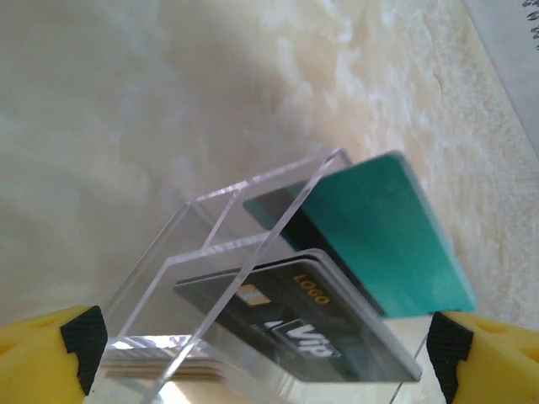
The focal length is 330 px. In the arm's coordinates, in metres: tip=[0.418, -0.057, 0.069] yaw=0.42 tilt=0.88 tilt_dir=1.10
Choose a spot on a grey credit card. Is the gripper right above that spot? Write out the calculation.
Grey credit card: pixel (296, 309)
Going straight down, the gripper lands at: (200, 303)
Offset right in the picture ≈ 0.015 m
Offset up in the picture ≈ 0.001 m
Picture right, in the arm's axes = (cos(yaw), sin(yaw)) = (cos(0.42), sin(0.42)) = (0.913, 0.408)
Picture up, in the arm's axes = (-sin(yaw), cos(yaw)) = (-0.408, 0.913)
Move = offset right × picture right + offset up × picture up = 0.015 × (0.913, 0.408) + 0.001 × (-0.408, 0.913) = (0.013, 0.007) m
Goal = tip + move = (0.418, -0.057) + (0.013, 0.007) = (0.431, -0.050) m
Distance to move = √(0.013² + 0.007²) = 0.015 m
Lined up (within 0.02 m)? 0.015 < 0.02, so yes
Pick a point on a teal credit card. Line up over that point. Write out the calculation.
Teal credit card: pixel (367, 214)
Going straight down, the gripper lands at: (200, 303)
Offset right in the picture ≈ 0.032 m
Offset up in the picture ≈ 0.032 m
Picture right, in the arm's axes = (cos(yaw), sin(yaw)) = (cos(0.42), sin(0.42)) = (0.913, 0.408)
Picture up, in the arm's axes = (-sin(yaw), cos(yaw)) = (-0.408, 0.913)
Move = offset right × picture right + offset up × picture up = 0.032 × (0.913, 0.408) + 0.032 × (-0.408, 0.913) = (0.016, 0.042) m
Goal = tip + move = (0.418, -0.057) + (0.016, 0.042) = (0.434, -0.015) m
Distance to move = √(0.016² + 0.042²) = 0.045 m
Already lined up (within 0.02 m)? 0.045 ≥ 0.02, so no
